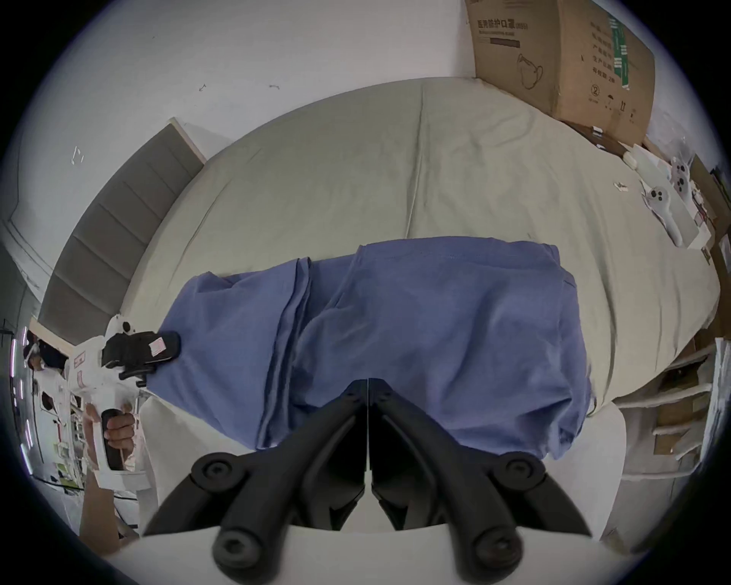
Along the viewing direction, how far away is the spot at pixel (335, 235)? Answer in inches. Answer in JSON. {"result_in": 9.4}
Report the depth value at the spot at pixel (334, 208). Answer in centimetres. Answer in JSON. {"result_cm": 26.5}
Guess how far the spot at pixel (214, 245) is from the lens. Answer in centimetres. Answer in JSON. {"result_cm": 32.1}
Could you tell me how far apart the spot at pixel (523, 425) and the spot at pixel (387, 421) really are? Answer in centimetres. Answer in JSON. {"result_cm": 11.7}
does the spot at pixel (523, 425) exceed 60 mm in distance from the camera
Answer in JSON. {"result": true}
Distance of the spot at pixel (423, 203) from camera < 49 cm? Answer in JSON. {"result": true}
